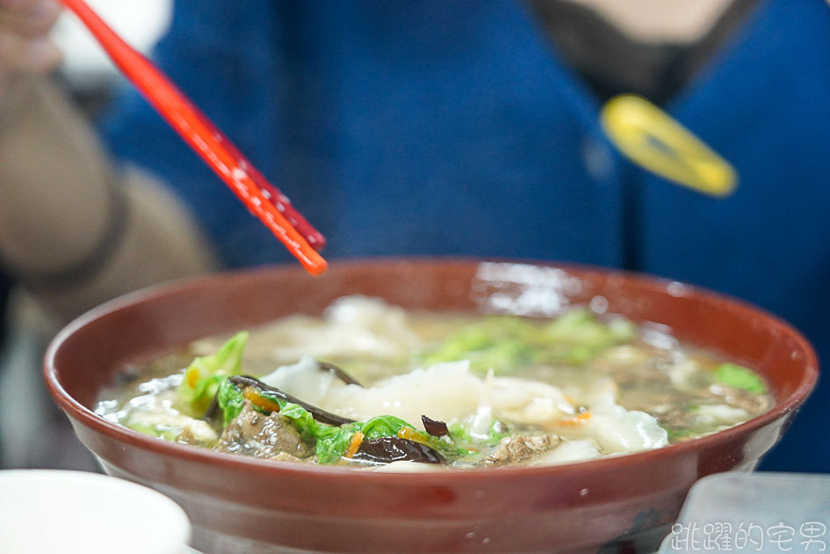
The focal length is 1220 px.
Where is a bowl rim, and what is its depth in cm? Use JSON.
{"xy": [443, 472], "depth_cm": 28.2}
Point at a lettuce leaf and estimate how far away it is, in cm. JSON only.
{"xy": [211, 373], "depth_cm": 37.1}
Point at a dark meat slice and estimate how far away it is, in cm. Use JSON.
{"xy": [262, 436], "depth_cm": 32.9}
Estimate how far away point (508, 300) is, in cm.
48.7
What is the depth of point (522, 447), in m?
0.330
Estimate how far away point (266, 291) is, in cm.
46.6
